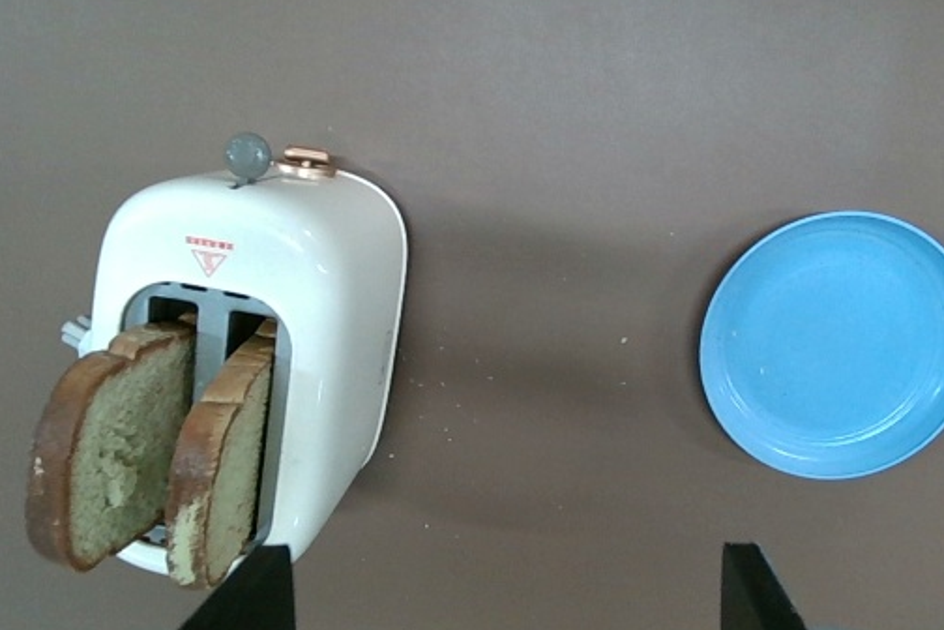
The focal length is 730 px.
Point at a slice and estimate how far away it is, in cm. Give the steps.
Position in the image: (115, 411)
Edges: (74, 566), (136, 327)
Size in pixels = √((136 - 74)² + (566 - 327)²) = 247 px
Physical size ≈ 11.0 cm
Distance from the camera = focal length · physical size / size in pixels = 730 · 11.0 / 247 = 32.5 cm
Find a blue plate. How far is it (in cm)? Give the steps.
Position in the image: (840, 336)
Edges: (840, 212), (840, 477)
Size in pixels = 477 - 212 = 265 px
Physical size ≈ 19.9 cm
Distance from the camera = focal length · physical size / size in pixels = 730 · 19.9 / 265 = 54.8 cm
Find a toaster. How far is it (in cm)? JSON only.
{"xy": [291, 239], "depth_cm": 36.0}
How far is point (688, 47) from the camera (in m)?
0.495
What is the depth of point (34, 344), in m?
0.537
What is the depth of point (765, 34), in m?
0.493
